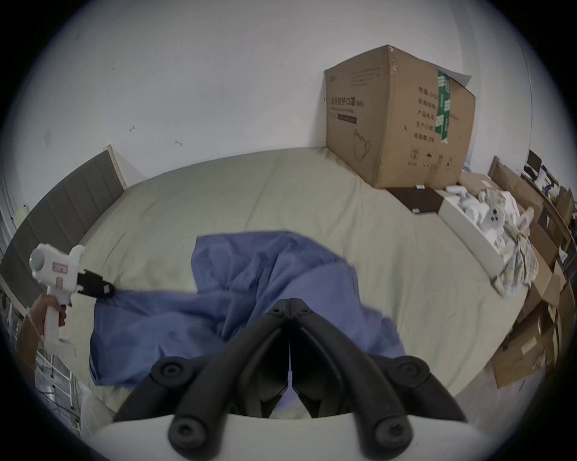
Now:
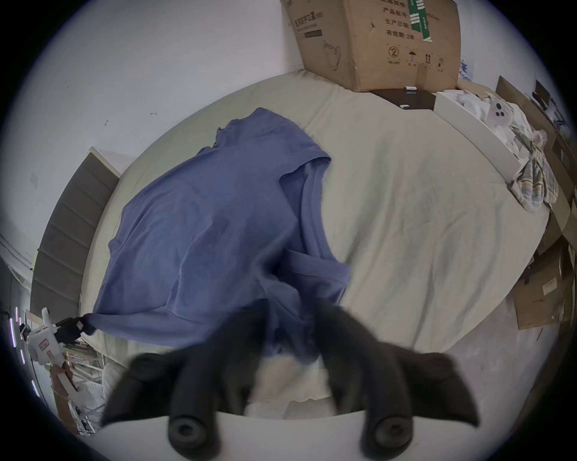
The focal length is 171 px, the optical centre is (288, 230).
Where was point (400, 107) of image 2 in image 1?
[412, 212]
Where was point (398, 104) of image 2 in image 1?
[411, 208]
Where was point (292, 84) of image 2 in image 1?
[316, 165]
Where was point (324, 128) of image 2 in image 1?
[350, 230]
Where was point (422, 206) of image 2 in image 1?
[424, 313]
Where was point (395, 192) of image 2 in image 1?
[405, 301]
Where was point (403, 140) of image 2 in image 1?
[414, 251]
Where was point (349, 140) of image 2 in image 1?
[372, 248]
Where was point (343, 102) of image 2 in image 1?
[365, 201]
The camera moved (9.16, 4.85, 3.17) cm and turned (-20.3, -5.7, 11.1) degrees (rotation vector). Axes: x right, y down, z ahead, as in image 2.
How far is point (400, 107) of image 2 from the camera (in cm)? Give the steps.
Same point in image 1: (412, 212)
Lens distortion: too large to triangulate
Depth by eye: about 29.5 cm
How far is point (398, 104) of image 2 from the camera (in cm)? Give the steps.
Same point in image 1: (411, 208)
Lens distortion: too large to triangulate
Depth by eye: about 30.1 cm
